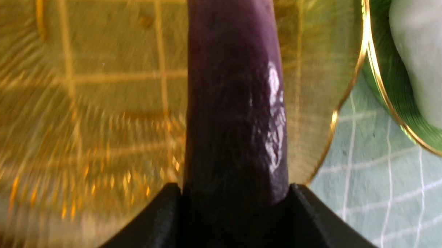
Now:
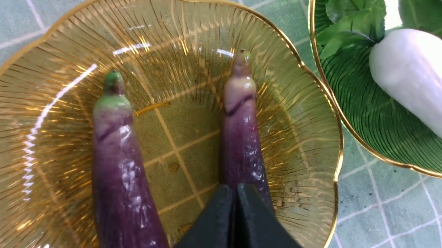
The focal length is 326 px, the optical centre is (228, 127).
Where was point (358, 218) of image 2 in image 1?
[323, 177]
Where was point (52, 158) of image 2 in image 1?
out of view
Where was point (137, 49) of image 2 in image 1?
out of view
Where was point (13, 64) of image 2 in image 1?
out of view
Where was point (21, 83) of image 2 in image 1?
out of view
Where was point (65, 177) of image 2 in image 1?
out of view
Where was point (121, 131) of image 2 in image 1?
out of view
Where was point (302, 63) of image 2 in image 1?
out of view
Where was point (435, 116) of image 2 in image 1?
[441, 78]
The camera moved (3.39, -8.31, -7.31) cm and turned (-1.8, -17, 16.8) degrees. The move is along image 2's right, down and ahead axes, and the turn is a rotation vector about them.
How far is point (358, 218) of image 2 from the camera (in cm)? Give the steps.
In image 1: (323, 177)
Lens distortion: small
Corrected for the turn = (323, 177) rotated by (1.8, 17, -16.8) degrees = (451, 124)
Disparity in y = 124 - 218 = -94 px
Pixels from centre = 124 - 127 = -3 px
Depth = (focal length * move down - pixels from centre * move ahead) / disparity = (326 * (-8.31) - (-3) * (-7.31)) / (-94) = (-2709.06 - 21.93) / (-94) = -2730.99 / (-94) = 29.1 cm
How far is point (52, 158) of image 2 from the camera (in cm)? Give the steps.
In image 1: out of view, so can't triangulate
Depth: about 23.3 cm
